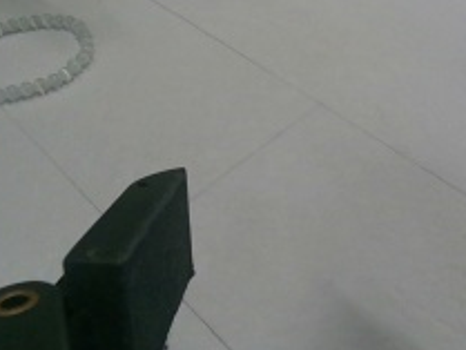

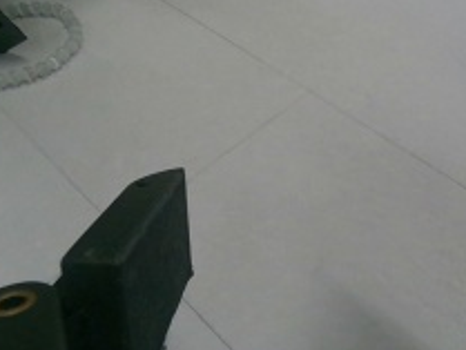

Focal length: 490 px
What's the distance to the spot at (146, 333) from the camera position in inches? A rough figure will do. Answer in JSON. {"answer_in": 3}
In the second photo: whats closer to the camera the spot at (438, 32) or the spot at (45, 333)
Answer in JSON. {"answer": "spot at (45, 333)"}
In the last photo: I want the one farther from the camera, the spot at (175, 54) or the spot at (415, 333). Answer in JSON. {"answer": "spot at (175, 54)"}
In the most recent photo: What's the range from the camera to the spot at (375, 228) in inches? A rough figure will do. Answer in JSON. {"answer_in": 6}
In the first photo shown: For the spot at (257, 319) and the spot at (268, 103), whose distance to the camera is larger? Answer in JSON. {"answer": "spot at (268, 103)"}
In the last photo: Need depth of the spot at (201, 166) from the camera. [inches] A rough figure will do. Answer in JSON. {"answer_in": 7}
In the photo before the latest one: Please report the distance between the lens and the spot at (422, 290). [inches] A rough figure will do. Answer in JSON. {"answer_in": 6}
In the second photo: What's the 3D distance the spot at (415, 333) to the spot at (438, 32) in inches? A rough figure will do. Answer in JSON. {"answer_in": 6}
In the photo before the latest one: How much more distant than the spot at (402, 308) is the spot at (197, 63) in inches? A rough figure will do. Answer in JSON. {"answer_in": 3}
